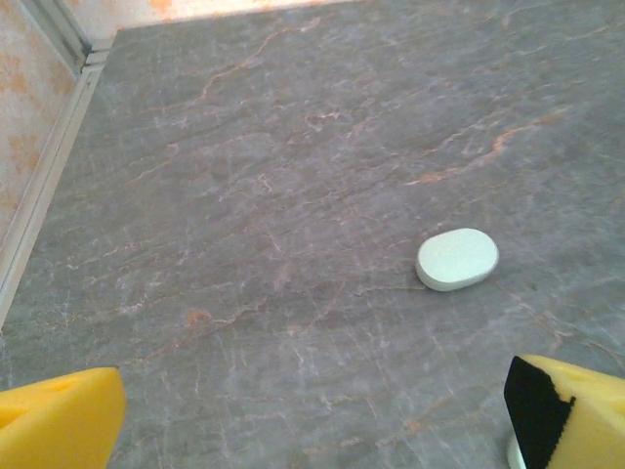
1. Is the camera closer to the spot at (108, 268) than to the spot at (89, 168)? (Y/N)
Y.
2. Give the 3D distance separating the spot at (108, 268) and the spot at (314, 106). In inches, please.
10.3 inches.
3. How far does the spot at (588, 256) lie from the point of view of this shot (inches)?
11.8 inches.
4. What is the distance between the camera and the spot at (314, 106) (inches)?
16.4 inches.
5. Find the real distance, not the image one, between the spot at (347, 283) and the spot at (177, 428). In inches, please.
6.4 inches.
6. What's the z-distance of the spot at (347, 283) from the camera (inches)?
12.2 inches.
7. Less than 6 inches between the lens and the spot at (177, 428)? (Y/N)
N.
